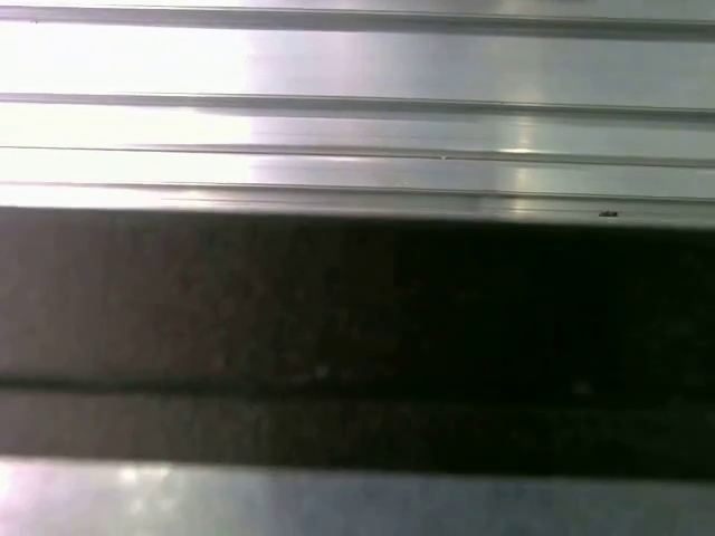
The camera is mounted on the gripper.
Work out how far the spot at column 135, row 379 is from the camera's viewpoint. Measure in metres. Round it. Approximately 0.17 m.
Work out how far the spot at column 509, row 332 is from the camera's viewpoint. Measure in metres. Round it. Approximately 0.17 m.
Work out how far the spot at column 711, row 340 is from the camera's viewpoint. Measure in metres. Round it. Approximately 0.19 m.
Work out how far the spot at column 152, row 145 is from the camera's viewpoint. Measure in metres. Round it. Approximately 0.20 m.
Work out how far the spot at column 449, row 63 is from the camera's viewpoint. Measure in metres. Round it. Approximately 0.20 m.
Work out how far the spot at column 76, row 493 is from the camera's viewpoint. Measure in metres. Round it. Approximately 0.17 m.
